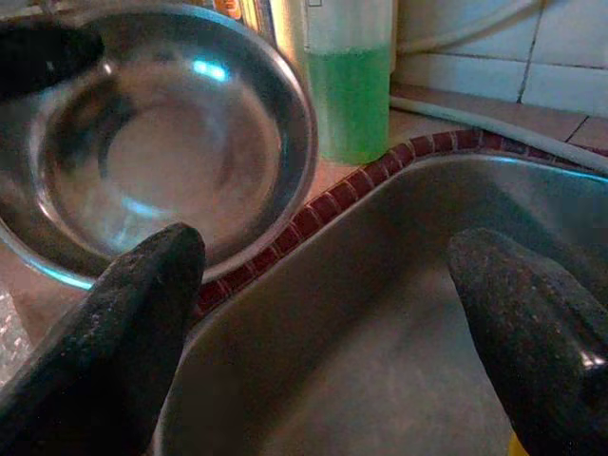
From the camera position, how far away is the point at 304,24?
0.25 m

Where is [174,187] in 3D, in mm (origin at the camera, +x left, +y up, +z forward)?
(71, 20, 212)

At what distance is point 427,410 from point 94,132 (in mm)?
307

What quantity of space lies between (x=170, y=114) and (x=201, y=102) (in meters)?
0.02

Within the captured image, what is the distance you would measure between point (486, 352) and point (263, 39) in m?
0.19

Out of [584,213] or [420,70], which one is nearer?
[584,213]

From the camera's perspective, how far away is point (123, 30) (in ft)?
0.67

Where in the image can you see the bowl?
(161, 161)

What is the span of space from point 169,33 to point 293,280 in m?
0.16

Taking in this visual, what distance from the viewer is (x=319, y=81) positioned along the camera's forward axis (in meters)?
0.27

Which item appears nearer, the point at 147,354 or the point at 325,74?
the point at 147,354

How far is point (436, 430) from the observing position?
0.956ft

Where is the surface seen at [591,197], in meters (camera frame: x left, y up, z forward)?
(-0.208, 0.020, 0.271)

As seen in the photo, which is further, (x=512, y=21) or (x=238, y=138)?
(x=512, y=21)

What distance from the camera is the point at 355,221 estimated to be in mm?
287

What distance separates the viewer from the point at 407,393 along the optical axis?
1.038ft

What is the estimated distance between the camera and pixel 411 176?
0.31m

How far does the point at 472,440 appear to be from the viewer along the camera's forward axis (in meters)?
0.28
